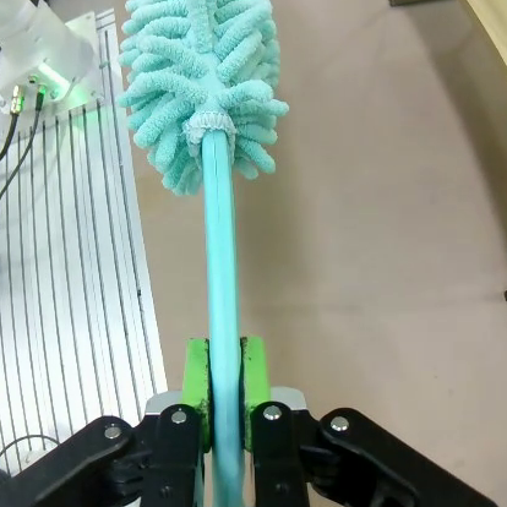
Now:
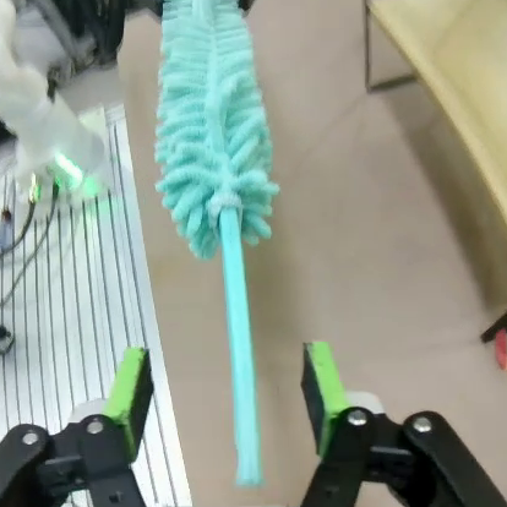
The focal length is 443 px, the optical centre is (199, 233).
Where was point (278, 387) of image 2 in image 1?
[277, 331]
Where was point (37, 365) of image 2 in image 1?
[20, 290]
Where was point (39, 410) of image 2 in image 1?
[22, 340]
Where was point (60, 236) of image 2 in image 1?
[45, 150]
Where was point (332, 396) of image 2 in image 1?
on the gripper
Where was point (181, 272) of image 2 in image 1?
[173, 195]
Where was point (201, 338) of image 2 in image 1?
[193, 271]
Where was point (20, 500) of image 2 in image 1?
on the gripper
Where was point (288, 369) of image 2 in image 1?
[289, 311]
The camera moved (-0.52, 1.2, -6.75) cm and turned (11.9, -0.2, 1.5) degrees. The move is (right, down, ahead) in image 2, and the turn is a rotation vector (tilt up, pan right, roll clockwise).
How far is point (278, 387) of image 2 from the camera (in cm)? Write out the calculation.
In image 1: (277, 331)
Lens distortion: too large to triangulate
Estimated depth ≈ 47.9 cm
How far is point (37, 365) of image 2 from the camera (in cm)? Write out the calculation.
In image 1: (20, 290)
Lens distortion: too large to triangulate
Estimated depth ≈ 74.2 cm
